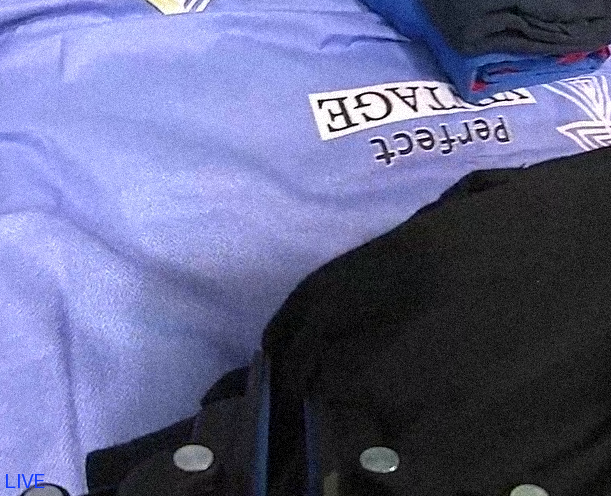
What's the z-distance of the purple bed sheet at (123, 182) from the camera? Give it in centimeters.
27.0
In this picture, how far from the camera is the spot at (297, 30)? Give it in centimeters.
34.6
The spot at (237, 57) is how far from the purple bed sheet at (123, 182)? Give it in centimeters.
12.4
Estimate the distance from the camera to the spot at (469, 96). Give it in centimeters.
31.7
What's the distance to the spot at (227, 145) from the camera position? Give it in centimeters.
28.6
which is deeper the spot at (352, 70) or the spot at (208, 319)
spot at (352, 70)
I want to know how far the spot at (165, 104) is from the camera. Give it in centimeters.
29.8
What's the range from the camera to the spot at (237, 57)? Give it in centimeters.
32.3
